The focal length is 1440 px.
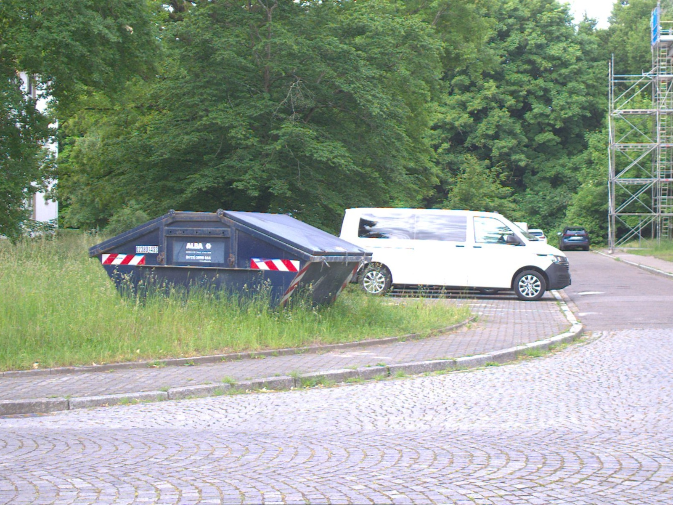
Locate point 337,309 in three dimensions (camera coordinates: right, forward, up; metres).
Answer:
(0.01, 18.98, -0.74)

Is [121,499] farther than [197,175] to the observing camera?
No

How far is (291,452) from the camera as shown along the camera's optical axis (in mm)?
9514

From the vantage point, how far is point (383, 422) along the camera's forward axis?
444 inches

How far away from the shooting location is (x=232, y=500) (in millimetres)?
7886

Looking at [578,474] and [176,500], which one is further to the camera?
[578,474]

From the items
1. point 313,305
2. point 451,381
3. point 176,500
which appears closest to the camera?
point 176,500

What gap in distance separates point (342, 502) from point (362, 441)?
236 centimetres

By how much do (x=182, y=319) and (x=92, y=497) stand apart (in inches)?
371

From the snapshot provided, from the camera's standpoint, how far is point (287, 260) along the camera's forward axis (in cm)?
1844

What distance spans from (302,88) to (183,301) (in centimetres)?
3111

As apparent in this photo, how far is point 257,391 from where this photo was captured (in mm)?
14484

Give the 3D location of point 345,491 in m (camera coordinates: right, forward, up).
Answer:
(0.05, 8.09, -1.33)

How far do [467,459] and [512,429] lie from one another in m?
1.78

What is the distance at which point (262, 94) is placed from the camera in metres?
48.3

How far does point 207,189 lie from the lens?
4700 centimetres

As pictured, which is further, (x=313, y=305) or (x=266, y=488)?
(x=313, y=305)

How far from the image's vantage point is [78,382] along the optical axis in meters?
14.6

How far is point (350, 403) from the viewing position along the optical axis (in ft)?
41.4

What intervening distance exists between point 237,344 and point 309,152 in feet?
127

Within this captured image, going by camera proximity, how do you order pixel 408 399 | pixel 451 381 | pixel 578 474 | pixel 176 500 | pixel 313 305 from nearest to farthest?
1. pixel 176 500
2. pixel 578 474
3. pixel 408 399
4. pixel 451 381
5. pixel 313 305

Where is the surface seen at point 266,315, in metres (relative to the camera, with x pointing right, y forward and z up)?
(-0.87, 18.01, -0.78)

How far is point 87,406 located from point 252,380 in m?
2.00
